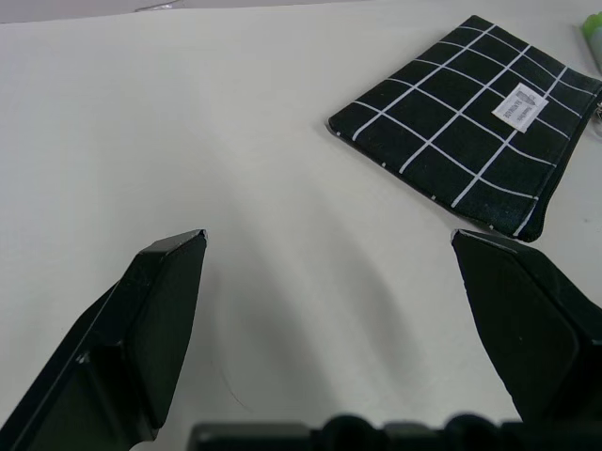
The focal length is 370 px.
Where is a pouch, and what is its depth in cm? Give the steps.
Pixel: (469, 127)
Edge pixels: (392, 74), (566, 168)
Apparent span = √((566 − 392)² + (168 − 74)²) = 198 px
Real span ≈ 12.8 cm
Distance from the camera = focal length × real span / apparent span = 370 × 12.8 / 198 = 23.9 cm
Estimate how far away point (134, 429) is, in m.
0.07
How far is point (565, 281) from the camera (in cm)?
6.8
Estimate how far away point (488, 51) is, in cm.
29.6
